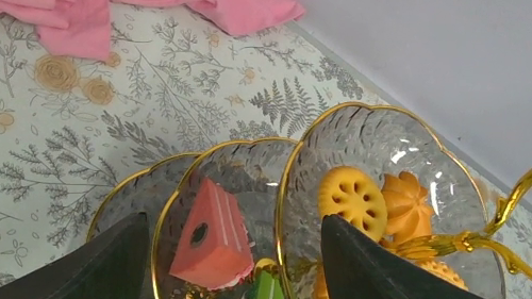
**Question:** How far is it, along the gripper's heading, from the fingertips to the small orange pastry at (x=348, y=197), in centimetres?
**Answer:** 5.9 centimetres

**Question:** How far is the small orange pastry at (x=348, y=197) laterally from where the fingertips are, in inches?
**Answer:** 2.3 inches to the right

